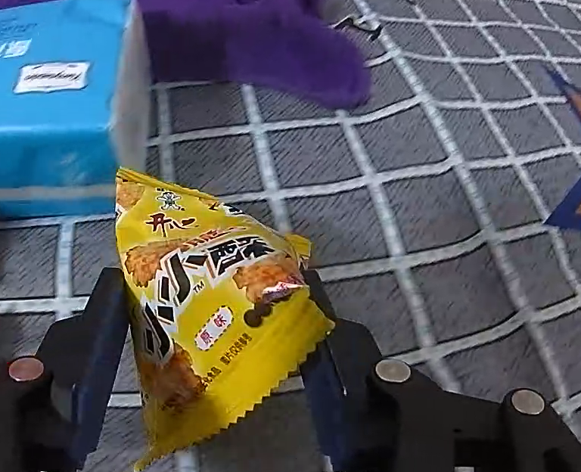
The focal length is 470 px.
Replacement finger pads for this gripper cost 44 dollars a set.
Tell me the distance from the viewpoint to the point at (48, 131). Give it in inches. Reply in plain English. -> Close to 5.2 inches.
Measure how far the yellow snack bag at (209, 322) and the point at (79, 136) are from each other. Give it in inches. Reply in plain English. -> It comes to 3.2 inches.
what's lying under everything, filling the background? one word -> Fabric
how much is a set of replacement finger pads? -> A set of replacement finger pads costs 44 dollars.
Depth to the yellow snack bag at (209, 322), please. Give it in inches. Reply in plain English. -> It's 3.6 inches away.
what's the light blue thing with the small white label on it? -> It looks like a soft plastic-wrapped pack, probably of tissues.
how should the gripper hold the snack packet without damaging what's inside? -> Grip it lightly, since squeezing hard could crush the contents or burst the packet.
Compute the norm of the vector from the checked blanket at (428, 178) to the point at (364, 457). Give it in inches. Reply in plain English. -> Approximately 5.8 inches.
